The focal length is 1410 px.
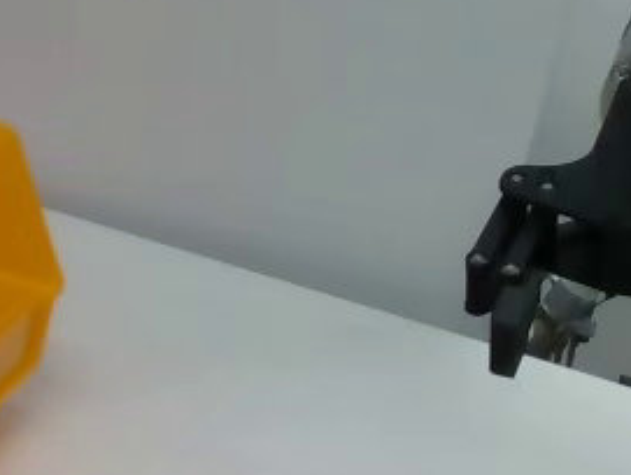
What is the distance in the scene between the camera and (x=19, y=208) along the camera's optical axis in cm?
58.8

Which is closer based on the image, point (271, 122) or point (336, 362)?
point (336, 362)

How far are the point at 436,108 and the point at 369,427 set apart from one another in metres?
0.272

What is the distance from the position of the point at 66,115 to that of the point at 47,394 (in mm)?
336

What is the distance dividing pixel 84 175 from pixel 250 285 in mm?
154

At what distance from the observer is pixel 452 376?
31.63 inches

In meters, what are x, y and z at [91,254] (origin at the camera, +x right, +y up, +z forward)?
(-0.134, -0.010, 0.854)

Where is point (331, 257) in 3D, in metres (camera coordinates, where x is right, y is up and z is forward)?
(0.011, -0.013, 0.937)

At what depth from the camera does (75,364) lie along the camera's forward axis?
685 millimetres

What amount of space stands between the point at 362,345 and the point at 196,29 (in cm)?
24.4

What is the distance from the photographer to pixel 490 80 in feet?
2.933

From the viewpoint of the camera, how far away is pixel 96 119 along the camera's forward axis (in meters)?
0.939

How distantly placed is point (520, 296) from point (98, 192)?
50.6 centimetres

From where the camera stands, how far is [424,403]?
0.747m

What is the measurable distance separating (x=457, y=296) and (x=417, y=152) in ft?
0.327

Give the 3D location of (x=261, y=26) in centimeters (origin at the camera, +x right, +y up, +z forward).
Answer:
(-3.5, 13.6, 90.6)

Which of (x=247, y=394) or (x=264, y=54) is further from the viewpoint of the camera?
(x=264, y=54)

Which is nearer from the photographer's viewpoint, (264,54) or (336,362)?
(336,362)

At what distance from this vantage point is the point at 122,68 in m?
0.927

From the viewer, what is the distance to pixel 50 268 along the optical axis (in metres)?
0.592

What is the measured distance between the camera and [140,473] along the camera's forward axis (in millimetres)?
594
